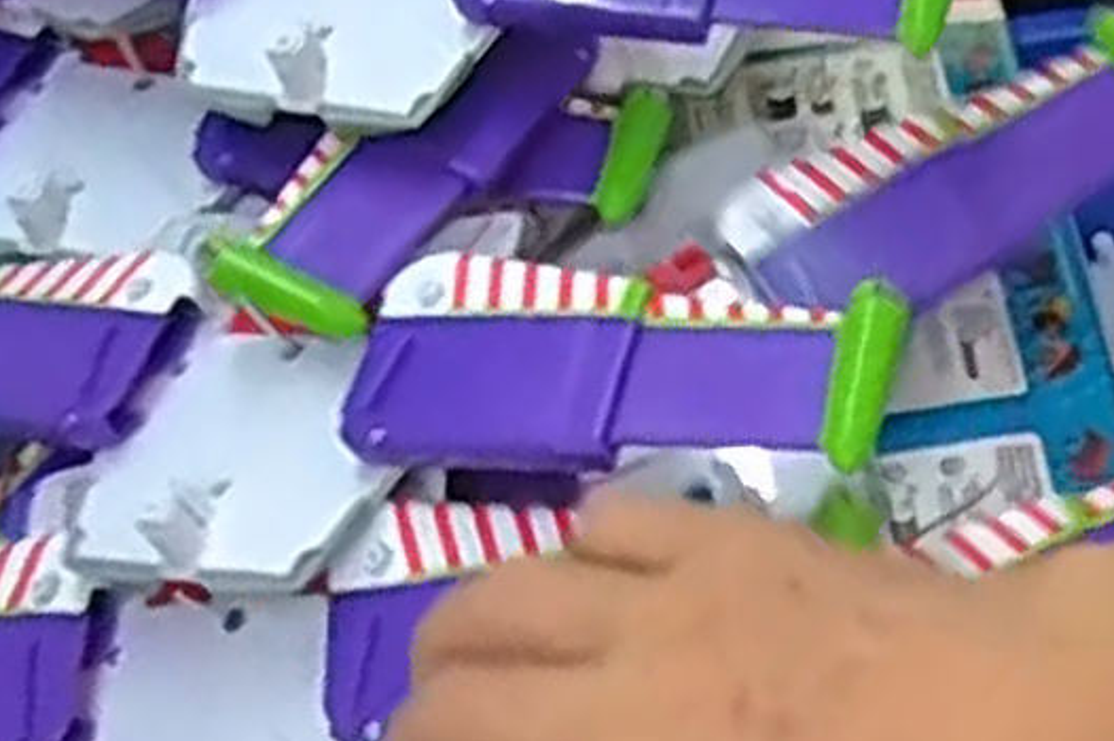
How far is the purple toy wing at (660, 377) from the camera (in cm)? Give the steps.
Edges: (359, 362), (893, 380)
Physical size: about 11.2 cm
Size in the image = sqrt((893 - 359)^2 + (380 - 362)^2) = 534 px
Focal length: about 1680 px
Distance from the camera = focal length * physical size / size in the image = 1680 * 11.2 / 534 = 35.2 cm
